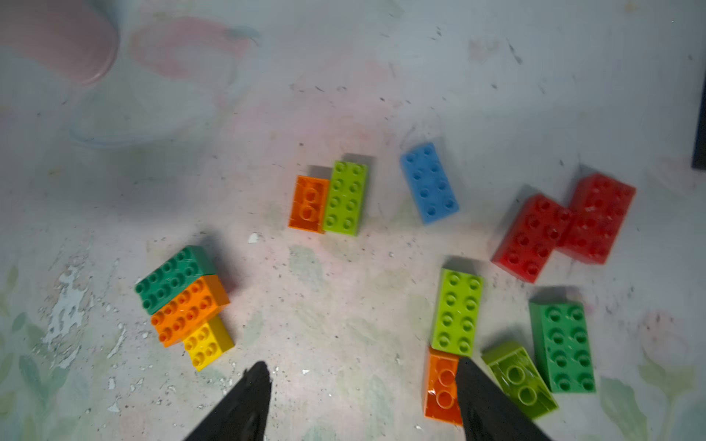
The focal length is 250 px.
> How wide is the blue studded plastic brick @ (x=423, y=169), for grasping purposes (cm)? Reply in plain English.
The blue studded plastic brick @ (x=423, y=169): about 3.3 centimeters.
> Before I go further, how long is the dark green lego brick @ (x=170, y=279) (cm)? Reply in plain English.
Maybe 7.6 centimeters.
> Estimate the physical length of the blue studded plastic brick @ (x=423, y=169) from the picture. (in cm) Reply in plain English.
Best guess, 6.4 centimeters.
